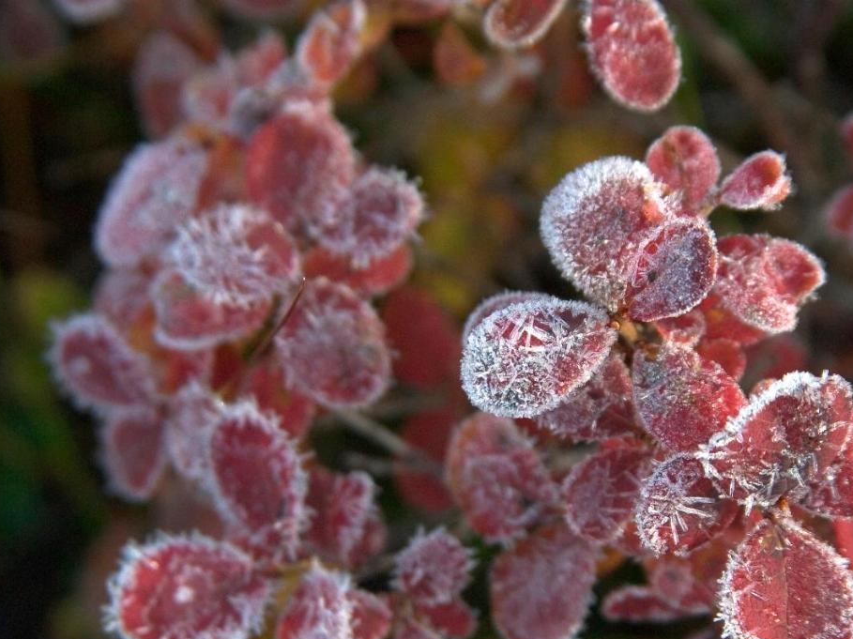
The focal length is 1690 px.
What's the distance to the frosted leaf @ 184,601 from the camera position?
6.5in
